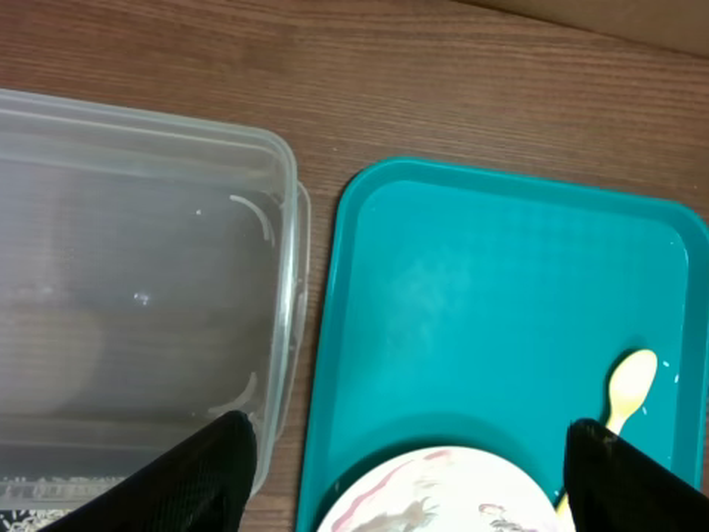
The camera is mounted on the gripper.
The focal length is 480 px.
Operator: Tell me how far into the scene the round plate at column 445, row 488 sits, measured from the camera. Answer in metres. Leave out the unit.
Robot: 0.327
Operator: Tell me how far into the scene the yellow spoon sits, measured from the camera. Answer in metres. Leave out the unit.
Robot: 0.368
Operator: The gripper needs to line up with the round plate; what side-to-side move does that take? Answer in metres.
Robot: 0.023 right
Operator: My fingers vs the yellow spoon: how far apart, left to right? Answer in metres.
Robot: 0.170 right
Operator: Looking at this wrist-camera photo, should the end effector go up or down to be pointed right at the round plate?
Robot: down
